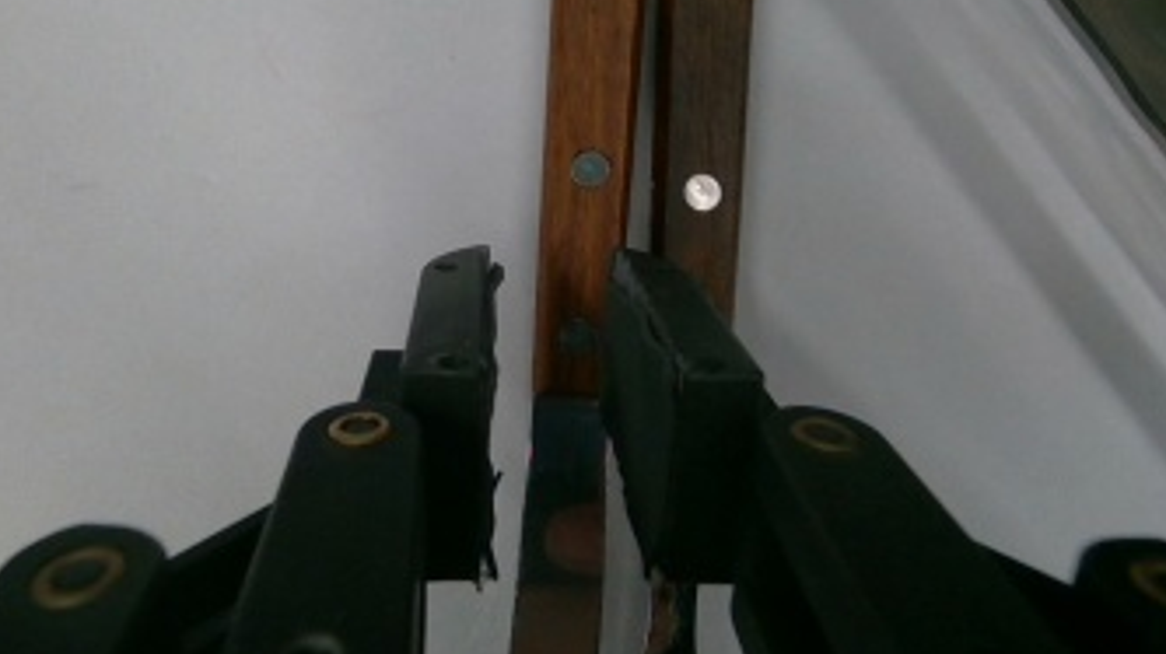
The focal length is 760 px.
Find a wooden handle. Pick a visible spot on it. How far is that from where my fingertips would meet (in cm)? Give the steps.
Where the fingertips would meet: pixel (532, 296), depth ≈ 11.2 cm
Wooden handle: pixel (590, 12), depth ≈ 9.0 cm
Ahead = object depth - fingertip depth = 9.0 - 11.2 = -2.2 cm
Right of the fingertips ≈ 0.5 cm
Down from the fingertips ≈ -3.5 cm
Distance = √(ahead² + right² + down²) = √((-2.2)² + 0.5² + (-3.5)²) = 4.2 cm
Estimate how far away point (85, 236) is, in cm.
13.5
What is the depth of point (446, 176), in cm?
13.2
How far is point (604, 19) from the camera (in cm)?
9.0
